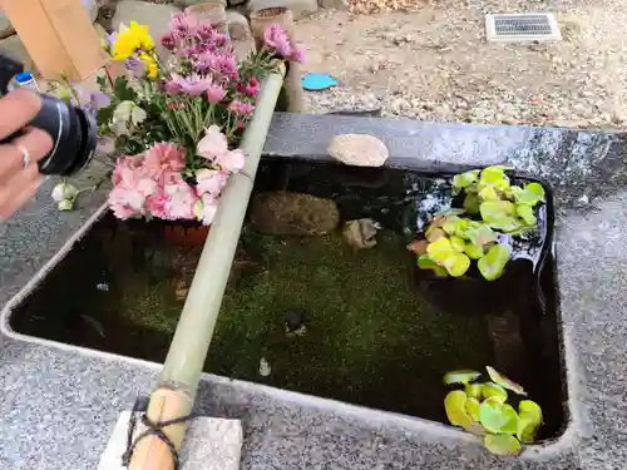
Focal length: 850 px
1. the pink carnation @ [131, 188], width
Around 0.059 m across.
